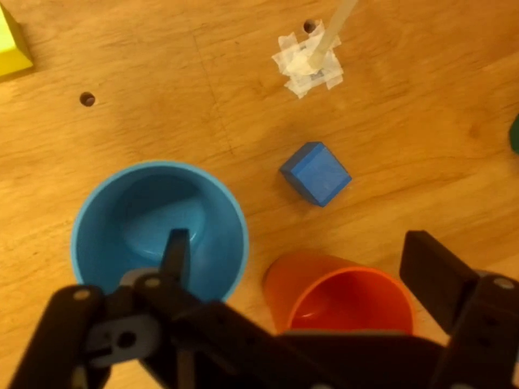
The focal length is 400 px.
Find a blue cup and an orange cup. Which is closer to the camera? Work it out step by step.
Blue cup: at (161, 196), depth ≈ 25.5 cm
Orange cup: at (327, 293), depth ≈ 29.8 cm
Depths: 25.5 < 29.8
Answer: blue cup
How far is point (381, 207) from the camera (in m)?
0.300
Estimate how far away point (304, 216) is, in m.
0.292
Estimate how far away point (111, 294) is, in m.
0.116
